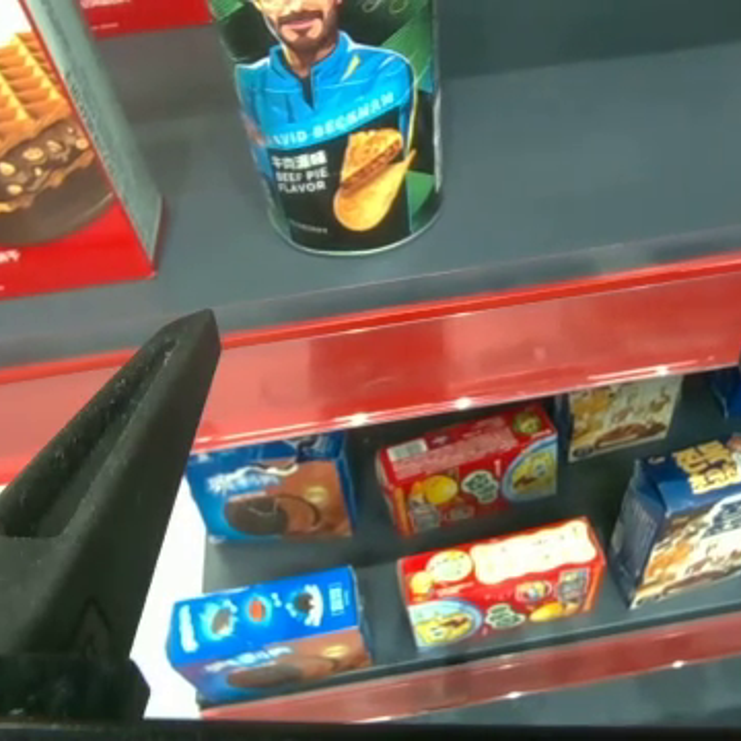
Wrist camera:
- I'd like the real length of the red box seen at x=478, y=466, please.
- 14.4 centimetres
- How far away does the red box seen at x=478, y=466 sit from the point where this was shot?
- 53.4 centimetres
